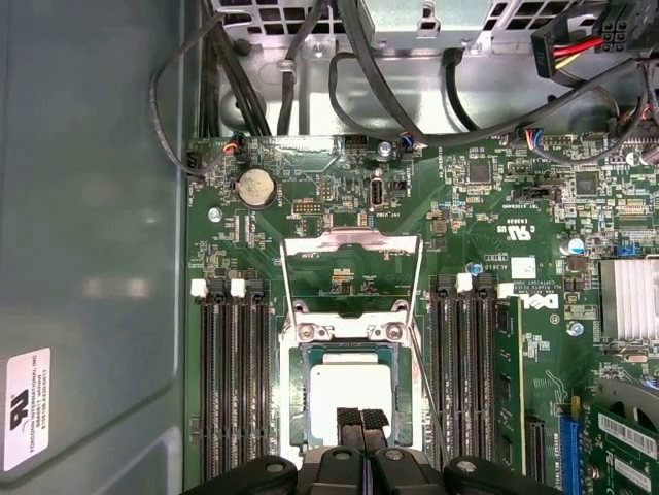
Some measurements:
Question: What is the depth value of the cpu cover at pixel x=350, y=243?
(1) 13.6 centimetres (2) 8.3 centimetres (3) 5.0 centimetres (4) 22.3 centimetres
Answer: 4

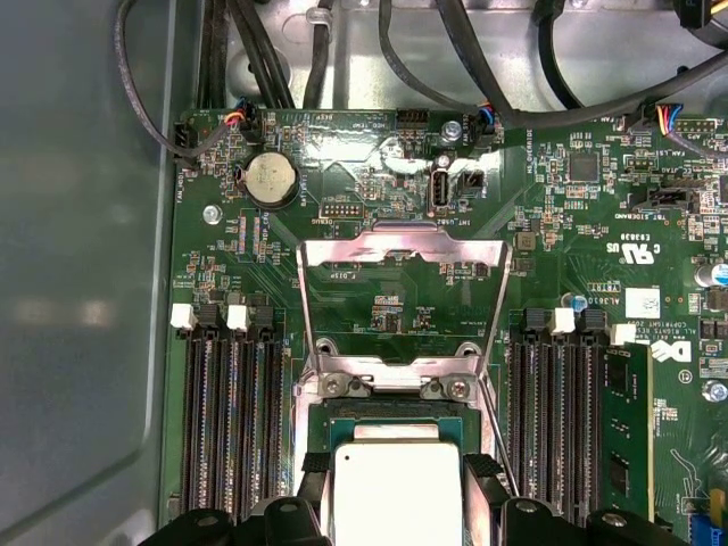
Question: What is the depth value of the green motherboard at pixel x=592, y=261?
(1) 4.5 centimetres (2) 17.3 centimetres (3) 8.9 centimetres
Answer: 2

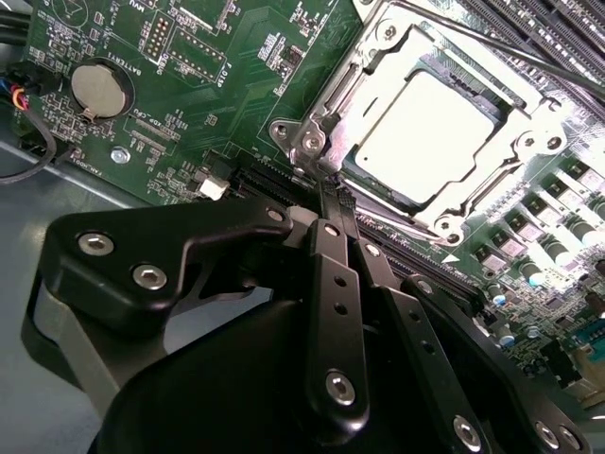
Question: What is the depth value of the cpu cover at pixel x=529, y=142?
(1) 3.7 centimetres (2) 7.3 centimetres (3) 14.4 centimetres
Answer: 3

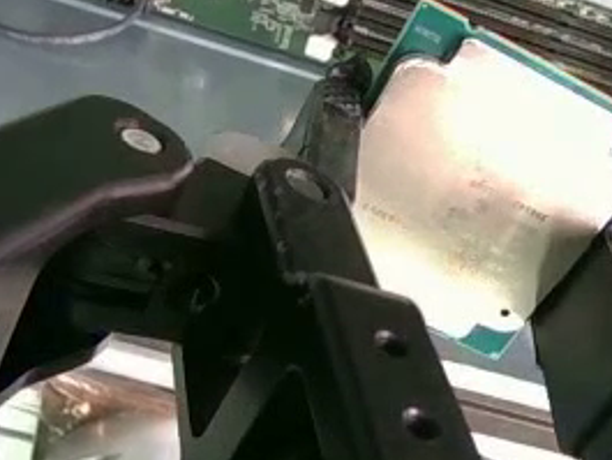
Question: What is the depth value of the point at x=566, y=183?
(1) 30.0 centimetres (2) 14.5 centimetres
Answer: 2

